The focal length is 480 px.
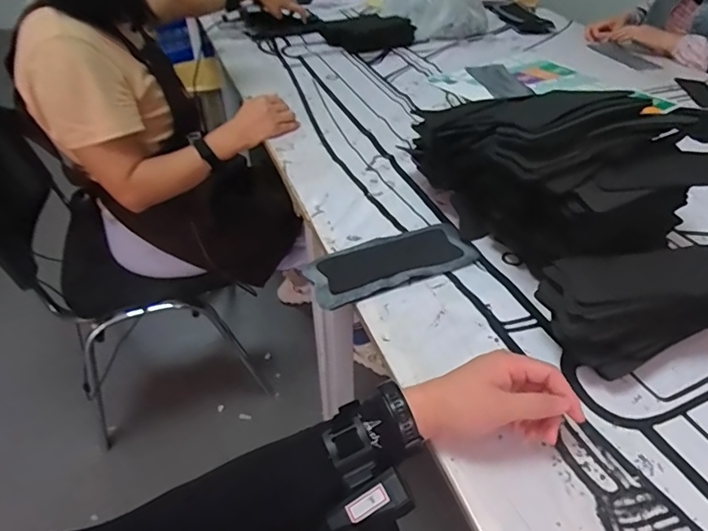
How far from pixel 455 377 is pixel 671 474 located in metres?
0.218

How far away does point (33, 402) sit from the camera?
1438mm

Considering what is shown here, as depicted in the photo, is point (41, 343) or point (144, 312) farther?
point (41, 343)

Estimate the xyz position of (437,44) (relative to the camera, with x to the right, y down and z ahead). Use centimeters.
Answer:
(26.5, -69.3, 149.0)

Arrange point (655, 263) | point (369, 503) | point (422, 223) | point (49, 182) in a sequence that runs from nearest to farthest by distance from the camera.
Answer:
point (369, 503) → point (655, 263) → point (422, 223) → point (49, 182)

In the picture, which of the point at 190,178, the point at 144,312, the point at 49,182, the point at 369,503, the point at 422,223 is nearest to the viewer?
the point at 369,503

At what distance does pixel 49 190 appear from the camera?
1404mm

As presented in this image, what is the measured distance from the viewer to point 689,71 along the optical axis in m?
1.348

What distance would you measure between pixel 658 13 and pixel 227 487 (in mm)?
1923

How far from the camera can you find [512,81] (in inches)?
47.22

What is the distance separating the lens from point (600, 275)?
490 mm

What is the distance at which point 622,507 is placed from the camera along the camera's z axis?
402 mm

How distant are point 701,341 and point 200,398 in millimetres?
1337

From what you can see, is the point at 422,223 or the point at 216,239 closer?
the point at 422,223

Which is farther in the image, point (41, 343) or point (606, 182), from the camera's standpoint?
point (41, 343)

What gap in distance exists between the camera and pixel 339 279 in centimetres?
62.1

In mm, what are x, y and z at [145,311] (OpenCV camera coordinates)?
(-473, 105, 1135)

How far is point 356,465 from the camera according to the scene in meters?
0.412

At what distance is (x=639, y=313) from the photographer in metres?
0.469

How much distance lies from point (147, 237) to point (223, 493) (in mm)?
796

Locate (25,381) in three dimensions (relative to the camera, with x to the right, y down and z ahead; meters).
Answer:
(-0.932, 0.331, 1.443)

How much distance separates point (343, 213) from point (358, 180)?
0.106m

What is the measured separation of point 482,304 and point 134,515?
1.373 feet
